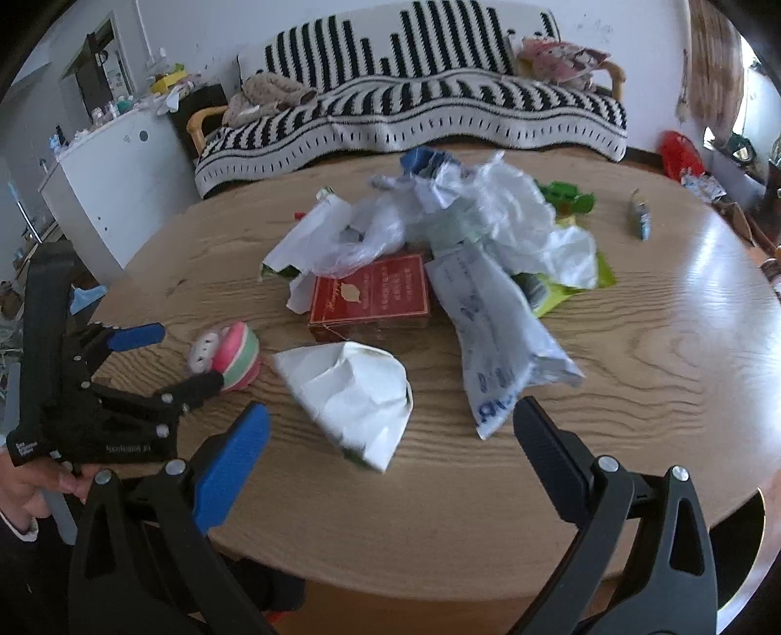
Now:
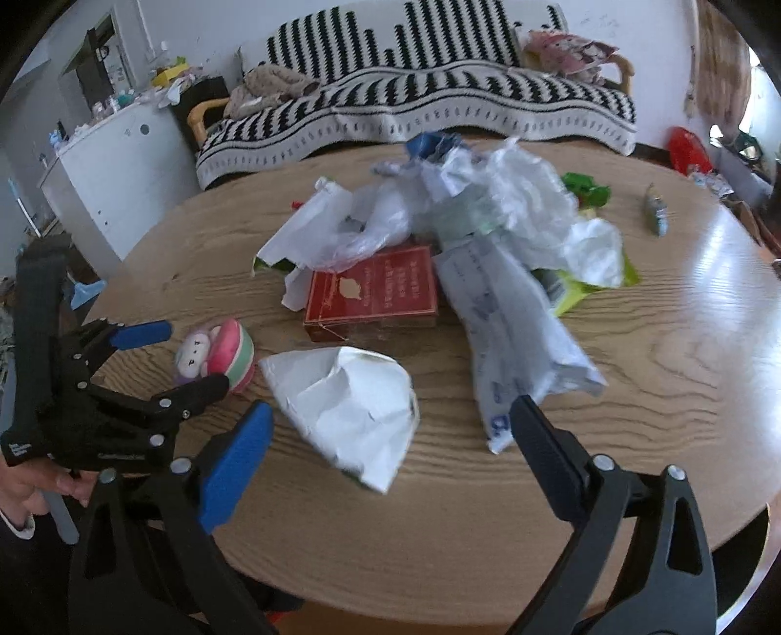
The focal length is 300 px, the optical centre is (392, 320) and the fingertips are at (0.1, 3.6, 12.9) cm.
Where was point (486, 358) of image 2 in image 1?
[473, 354]
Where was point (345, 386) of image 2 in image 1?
[350, 376]
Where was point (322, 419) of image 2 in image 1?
[330, 403]
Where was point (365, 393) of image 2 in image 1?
[367, 382]
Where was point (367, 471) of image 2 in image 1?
[369, 449]
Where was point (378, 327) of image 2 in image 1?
[376, 327]
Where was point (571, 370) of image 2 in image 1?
[549, 362]
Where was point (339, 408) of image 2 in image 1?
[345, 393]
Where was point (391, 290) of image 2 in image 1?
[387, 294]
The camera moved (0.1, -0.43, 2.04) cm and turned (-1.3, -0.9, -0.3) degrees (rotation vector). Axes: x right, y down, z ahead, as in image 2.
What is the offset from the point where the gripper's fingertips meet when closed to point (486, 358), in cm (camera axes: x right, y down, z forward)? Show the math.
Same point in image 1: (473, 354)
Lens distortion: too large to triangulate
Estimated depth ≈ 15.0 cm
Right of the camera ≈ 4.9 cm
Down from the camera ≈ 2.0 cm
From the fingertips = (right, down, depth) - fingertips = (4.9, 2.0, 15.0) - (0.1, 3.6, 12.9) = (4.8, -1.6, 2.1) cm
Between the fingers? no
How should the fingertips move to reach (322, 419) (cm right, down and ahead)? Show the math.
Same point in image 1: (330, 403)
Lens distortion: small
Corrected for the turn = (330, 403) rotated by (1.3, 0.9, 0.3) degrees = (335, 395)
Disparity in y = 395 - 419 = -24 px
Pixels from centre = 395 - 320 = 75 px
Depth = (focal length · move down - pixels from centre · move ahead) / disparity = (300 · (-0.43) - 75 · 2.04) / (-24) = (-129 - 153) / (-24) = -282 / (-24) = 11.8 cm
Right of the camera ≈ -2.9 cm
Down from the camera ≈ 4.1 cm
From the fingertips = (right, down, depth) - fingertips = (-2.9, 4.1, 11.8) - (0.1, 3.6, 12.9) = (-3.0, 0.5, -1.1) cm
Between the fingers? maybe
